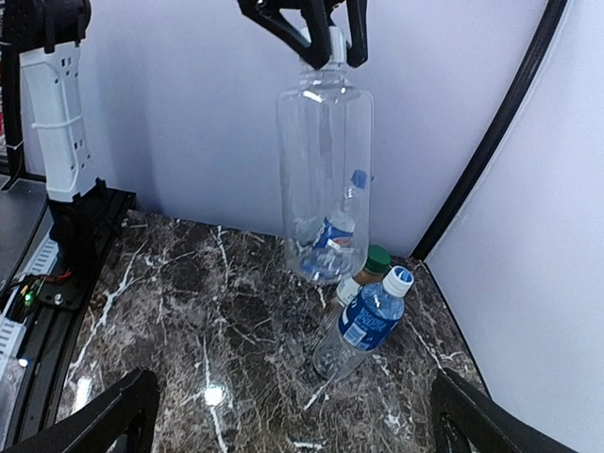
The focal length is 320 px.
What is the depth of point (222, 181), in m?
0.64
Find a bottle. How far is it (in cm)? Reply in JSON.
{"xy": [374, 313], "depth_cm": 35.7}
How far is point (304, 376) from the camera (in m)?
0.44
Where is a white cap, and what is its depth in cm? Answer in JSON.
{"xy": [397, 282], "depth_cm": 34.4}
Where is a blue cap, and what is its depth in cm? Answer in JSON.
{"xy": [360, 176], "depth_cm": 22.5}
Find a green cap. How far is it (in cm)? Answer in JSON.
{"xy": [378, 260], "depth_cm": 42.7}
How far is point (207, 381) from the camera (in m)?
0.39
